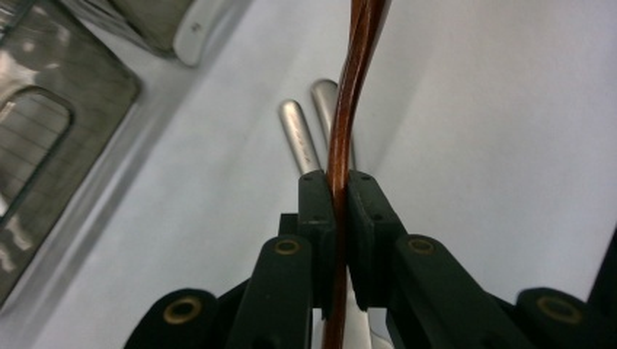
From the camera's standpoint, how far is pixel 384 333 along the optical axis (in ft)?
0.526

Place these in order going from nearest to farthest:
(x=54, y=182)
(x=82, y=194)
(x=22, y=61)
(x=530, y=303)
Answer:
1. (x=530, y=303)
2. (x=22, y=61)
3. (x=54, y=182)
4. (x=82, y=194)

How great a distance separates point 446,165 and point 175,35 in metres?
0.168

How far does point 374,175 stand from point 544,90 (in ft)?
0.366

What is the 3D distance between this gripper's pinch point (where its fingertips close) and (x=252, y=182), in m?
0.072

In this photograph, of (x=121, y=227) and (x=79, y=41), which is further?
(x=121, y=227)

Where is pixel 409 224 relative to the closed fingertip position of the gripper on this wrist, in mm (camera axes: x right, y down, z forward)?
(45, 19, 56)

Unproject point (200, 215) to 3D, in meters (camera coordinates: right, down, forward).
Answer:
(-0.058, 0.022, 0.170)

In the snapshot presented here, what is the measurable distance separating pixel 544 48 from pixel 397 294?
193mm

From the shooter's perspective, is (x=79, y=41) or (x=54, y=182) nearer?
(x=79, y=41)

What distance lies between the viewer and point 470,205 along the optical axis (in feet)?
0.561

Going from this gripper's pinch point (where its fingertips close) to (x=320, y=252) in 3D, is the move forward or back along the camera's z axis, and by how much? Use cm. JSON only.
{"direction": "back", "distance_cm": 3.6}

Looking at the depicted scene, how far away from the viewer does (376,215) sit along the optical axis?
8.1 centimetres

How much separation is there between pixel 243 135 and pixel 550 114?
17.5 centimetres

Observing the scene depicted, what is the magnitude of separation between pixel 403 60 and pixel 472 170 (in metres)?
0.074

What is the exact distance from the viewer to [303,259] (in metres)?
0.068

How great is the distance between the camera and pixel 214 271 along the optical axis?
16.5cm

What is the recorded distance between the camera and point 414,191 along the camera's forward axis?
0.565ft

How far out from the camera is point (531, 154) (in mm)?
175

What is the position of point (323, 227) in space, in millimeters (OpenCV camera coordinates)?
(4, 13, 78)

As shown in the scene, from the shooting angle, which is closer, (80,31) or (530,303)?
(530,303)

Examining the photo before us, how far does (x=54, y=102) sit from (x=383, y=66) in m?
0.162

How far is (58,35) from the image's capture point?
0.392 feet

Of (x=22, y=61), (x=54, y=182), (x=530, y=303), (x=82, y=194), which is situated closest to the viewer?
(x=530, y=303)

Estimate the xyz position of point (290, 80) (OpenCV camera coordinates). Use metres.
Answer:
(-0.010, -0.055, 0.182)

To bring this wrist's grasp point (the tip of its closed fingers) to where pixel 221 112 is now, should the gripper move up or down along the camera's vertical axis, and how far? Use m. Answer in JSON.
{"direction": "up", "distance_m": 0.043}

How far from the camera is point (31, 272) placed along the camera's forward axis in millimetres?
165
